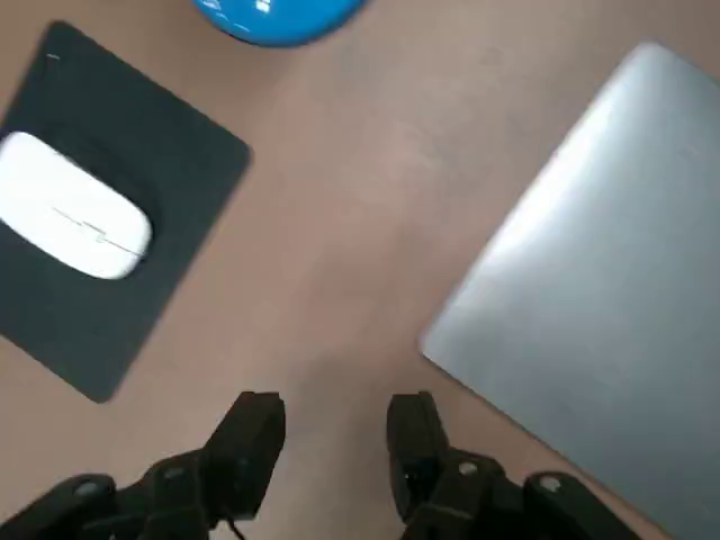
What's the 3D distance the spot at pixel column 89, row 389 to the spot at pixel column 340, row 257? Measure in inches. 7.8 inches.
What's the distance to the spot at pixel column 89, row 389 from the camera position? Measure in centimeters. 29.7 centimeters.
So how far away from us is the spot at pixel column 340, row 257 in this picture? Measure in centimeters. 26.6 centimeters.
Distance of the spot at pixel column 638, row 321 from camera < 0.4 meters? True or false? True.
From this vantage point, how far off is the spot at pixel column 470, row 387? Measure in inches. 10.4 inches.
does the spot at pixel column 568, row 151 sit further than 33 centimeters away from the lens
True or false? False.
